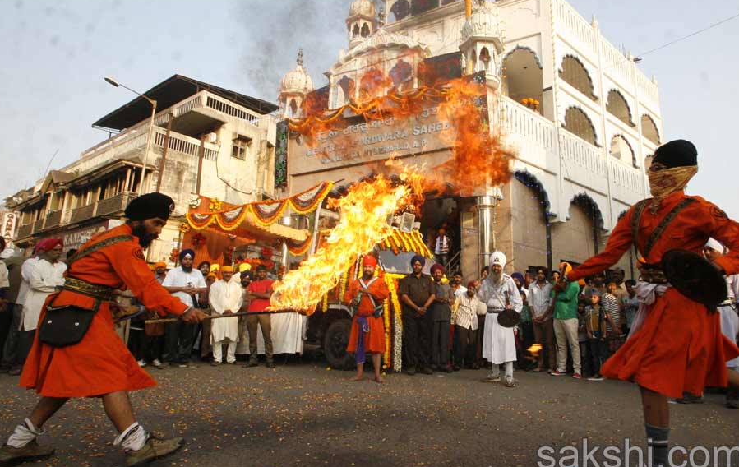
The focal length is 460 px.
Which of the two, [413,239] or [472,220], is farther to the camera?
[472,220]

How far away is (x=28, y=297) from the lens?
702cm

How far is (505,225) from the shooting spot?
16.2m

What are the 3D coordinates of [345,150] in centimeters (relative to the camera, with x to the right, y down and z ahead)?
(-99, -342, 1926)

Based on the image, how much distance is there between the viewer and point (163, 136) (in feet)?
77.1

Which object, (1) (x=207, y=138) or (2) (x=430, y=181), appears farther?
(1) (x=207, y=138)

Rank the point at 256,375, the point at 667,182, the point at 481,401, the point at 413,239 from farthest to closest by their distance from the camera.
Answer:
the point at 413,239 → the point at 256,375 → the point at 481,401 → the point at 667,182

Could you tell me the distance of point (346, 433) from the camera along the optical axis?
394 cm

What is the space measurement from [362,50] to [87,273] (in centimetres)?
2278

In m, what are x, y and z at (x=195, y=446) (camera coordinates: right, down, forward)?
(-1.35, 1.64, 3.56)

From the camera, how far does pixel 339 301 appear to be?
341 inches

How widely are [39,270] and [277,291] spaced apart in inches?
149

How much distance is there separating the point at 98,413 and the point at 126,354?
6.08 feet

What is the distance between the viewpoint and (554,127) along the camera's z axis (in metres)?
19.2

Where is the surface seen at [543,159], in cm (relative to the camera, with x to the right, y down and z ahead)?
(672, -284, 1800)

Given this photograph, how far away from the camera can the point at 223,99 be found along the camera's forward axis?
2592cm

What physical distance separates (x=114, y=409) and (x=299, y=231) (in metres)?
10.2

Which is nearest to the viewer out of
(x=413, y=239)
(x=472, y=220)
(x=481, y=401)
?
(x=481, y=401)

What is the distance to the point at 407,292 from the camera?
825 cm

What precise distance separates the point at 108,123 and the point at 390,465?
113ft

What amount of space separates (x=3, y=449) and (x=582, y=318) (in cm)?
846

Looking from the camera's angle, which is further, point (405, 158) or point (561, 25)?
point (561, 25)

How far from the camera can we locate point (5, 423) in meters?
4.17
